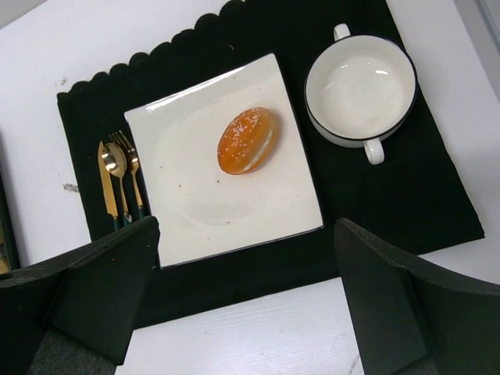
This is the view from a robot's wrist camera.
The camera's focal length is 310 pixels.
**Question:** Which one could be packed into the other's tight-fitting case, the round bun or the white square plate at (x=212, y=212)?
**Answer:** the round bun

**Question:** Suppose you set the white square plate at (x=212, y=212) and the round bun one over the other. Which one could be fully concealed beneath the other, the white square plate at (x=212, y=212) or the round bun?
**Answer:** the round bun

